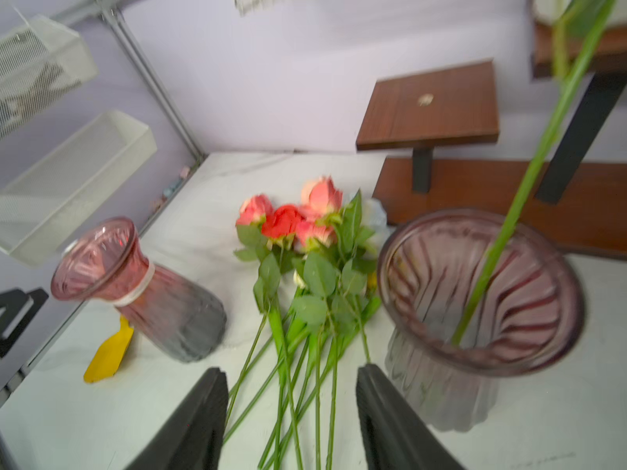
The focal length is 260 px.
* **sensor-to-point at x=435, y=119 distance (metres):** 0.326
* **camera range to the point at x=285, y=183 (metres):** 0.602
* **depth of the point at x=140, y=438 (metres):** 0.352
